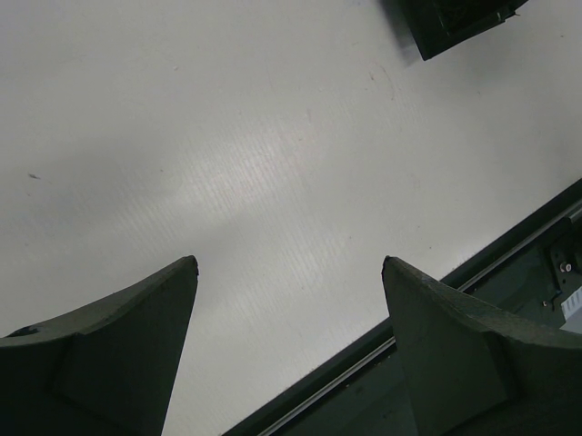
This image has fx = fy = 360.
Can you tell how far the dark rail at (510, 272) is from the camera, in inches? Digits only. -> 17.3
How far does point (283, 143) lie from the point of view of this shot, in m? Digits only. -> 0.324
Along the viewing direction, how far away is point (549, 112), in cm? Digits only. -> 44.1
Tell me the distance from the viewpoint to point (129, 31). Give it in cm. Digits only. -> 27.3
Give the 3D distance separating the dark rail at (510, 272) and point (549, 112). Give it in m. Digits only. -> 0.206
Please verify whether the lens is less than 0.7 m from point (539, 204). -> Yes
